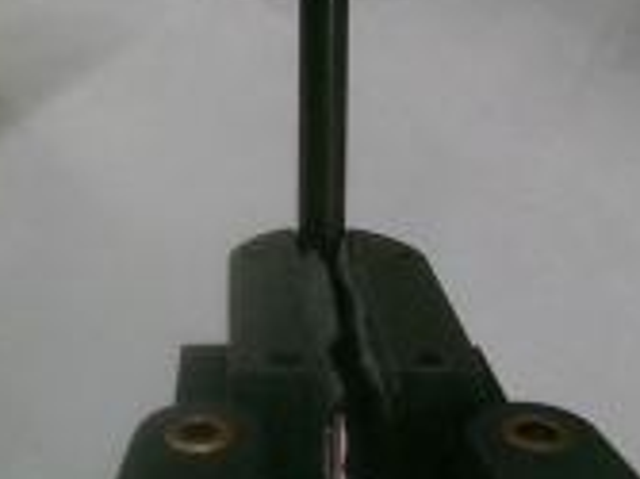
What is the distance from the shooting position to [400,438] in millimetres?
77

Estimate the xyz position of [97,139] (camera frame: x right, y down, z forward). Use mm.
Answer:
(-71, -31, 258)

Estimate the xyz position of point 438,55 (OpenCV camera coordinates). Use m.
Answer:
(0.048, -0.075, 0.348)

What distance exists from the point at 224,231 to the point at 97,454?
0.08 meters

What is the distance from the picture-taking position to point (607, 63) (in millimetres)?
384

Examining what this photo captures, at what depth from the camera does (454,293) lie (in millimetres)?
260

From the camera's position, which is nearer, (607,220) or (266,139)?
(266,139)

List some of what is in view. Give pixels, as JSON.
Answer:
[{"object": "stick", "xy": [320, 21]}]

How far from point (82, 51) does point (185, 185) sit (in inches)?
2.72

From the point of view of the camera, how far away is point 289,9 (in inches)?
13.34

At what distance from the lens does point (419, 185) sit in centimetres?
28.9

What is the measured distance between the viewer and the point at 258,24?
32.6 cm

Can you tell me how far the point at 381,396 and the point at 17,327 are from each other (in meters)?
0.15

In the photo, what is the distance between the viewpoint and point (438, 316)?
0.09 m

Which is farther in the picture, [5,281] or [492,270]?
[492,270]

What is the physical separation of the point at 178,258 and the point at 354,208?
0.07 meters

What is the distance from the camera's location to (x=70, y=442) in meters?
0.19

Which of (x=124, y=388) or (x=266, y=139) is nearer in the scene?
(x=124, y=388)
